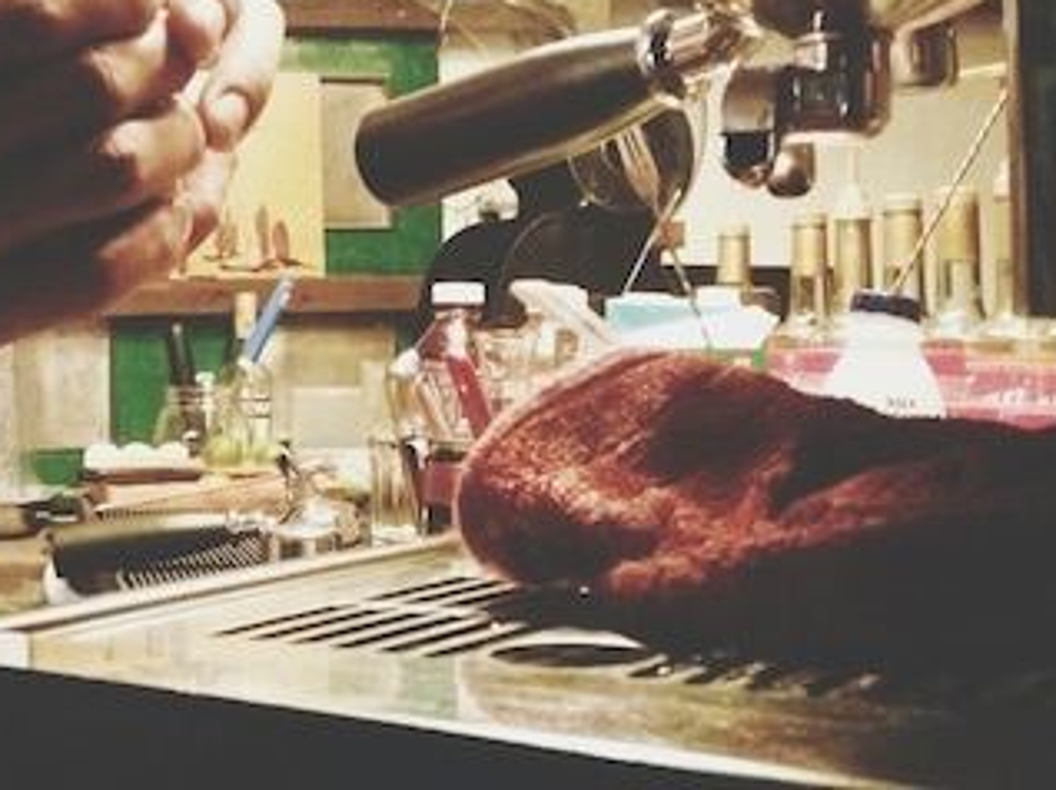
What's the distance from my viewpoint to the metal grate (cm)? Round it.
89 cm
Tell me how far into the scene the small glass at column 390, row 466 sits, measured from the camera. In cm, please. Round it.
185 cm
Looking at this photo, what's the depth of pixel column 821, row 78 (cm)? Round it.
97 cm
